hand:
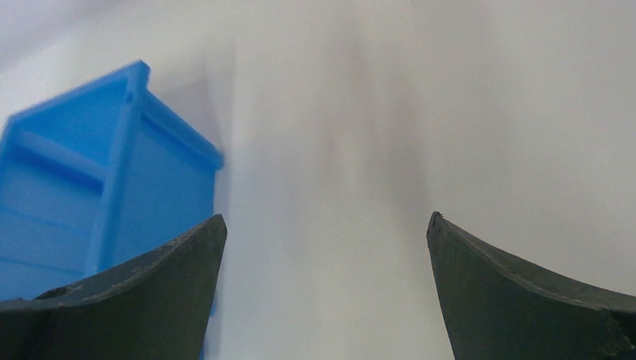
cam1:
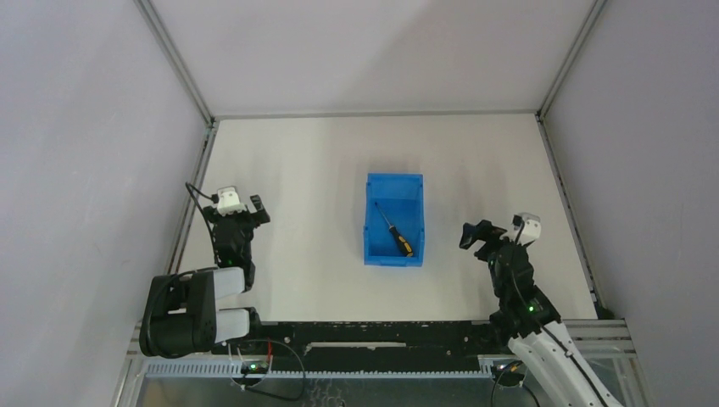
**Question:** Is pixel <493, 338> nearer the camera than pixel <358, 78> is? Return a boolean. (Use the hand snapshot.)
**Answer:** true

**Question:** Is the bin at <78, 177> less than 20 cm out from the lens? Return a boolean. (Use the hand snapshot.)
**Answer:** false

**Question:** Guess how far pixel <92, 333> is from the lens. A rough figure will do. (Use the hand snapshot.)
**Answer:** approx. 7 cm

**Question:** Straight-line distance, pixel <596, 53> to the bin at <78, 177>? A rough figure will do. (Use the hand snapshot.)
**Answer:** approx. 46 cm

